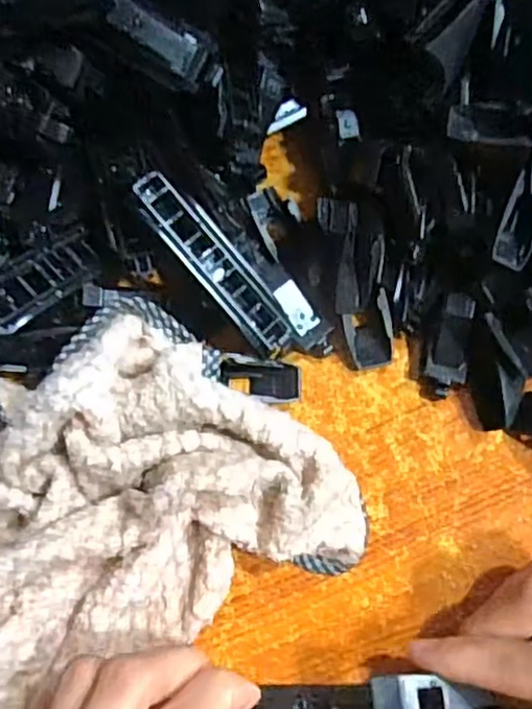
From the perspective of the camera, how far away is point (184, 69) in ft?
0.708

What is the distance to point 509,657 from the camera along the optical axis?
183 mm

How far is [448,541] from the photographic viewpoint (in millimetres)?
235

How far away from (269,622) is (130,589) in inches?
1.99

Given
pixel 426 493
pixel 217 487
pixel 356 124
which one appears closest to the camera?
pixel 217 487

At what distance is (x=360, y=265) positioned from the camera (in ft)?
0.847

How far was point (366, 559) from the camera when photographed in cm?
23.6

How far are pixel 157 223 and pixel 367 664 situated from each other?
172 mm

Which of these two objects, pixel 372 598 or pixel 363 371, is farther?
pixel 363 371

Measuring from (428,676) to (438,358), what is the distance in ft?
0.375

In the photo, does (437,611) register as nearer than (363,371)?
Yes

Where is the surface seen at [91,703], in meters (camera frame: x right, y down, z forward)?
(-0.050, 0.099, 0.183)

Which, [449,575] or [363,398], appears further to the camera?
[363,398]

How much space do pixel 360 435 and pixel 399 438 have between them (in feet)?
0.050

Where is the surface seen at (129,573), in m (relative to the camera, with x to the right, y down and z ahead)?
(-0.047, 0.075, 0.225)

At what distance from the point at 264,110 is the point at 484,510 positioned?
0.174 meters

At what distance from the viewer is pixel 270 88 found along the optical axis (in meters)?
0.267

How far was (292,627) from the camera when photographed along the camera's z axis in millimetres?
229

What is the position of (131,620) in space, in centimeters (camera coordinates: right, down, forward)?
(-4.7, 9.4, 22.9)

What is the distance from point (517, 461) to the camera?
244 mm

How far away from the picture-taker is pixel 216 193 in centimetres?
26.0

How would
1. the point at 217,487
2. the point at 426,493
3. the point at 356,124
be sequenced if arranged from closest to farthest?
the point at 217,487, the point at 426,493, the point at 356,124

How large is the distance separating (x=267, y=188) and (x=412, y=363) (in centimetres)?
9.8
